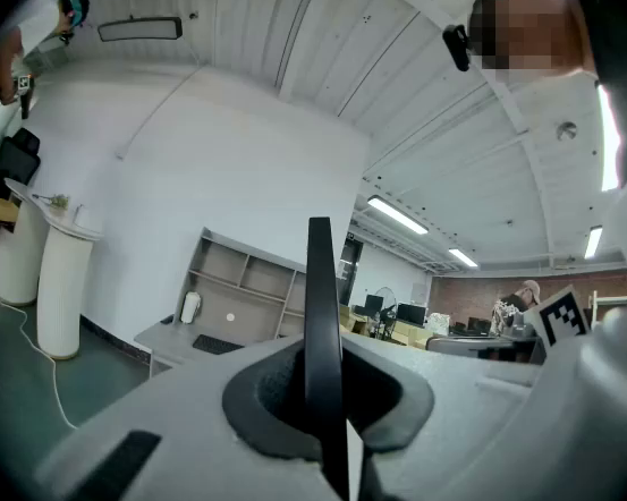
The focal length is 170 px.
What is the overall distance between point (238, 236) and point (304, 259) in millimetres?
494

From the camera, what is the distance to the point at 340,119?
1.550m

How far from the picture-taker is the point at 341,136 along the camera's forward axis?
152.4 cm

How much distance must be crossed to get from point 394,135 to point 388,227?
245.1cm

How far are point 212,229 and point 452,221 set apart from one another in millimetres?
3633

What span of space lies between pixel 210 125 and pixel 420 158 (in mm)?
2240

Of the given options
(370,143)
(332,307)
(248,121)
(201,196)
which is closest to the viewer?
(332,307)

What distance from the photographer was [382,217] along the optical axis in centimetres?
339.8

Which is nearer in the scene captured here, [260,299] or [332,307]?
[332,307]

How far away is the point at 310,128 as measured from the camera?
1.405 metres

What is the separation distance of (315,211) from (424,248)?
4044 mm

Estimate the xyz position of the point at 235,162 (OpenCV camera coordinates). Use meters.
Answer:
(-0.594, -0.660, 1.153)

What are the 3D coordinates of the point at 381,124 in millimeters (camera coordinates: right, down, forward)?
(719, -1371, 1515)

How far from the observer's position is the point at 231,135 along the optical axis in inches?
45.49

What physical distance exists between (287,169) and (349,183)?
576 millimetres

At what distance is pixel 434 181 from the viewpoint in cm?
196.8

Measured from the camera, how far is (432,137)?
139.6 centimetres

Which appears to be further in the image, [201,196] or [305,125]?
[305,125]

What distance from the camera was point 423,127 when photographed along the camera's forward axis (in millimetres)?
1339

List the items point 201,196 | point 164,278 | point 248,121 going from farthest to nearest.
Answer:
1. point 248,121
2. point 201,196
3. point 164,278

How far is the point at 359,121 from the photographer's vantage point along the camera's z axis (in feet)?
5.181

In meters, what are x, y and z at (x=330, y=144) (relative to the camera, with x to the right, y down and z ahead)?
(0.152, -1.006, 1.461)

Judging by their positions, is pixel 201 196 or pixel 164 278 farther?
pixel 201 196
